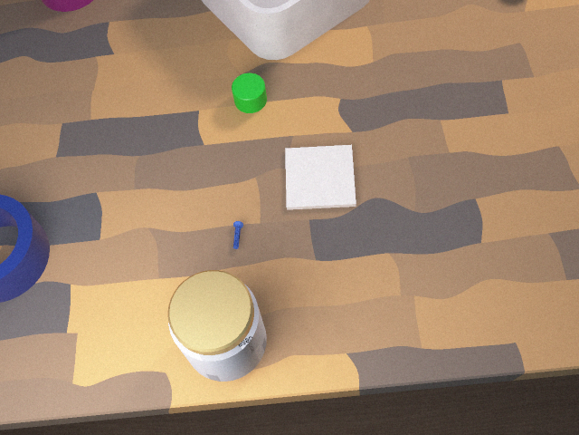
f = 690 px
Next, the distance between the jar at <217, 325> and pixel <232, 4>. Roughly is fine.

41 cm

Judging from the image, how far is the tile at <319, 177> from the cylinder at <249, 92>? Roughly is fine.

13 cm

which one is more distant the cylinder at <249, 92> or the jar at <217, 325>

the cylinder

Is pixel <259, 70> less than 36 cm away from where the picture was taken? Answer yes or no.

no

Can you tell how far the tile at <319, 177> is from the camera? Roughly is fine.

77 cm

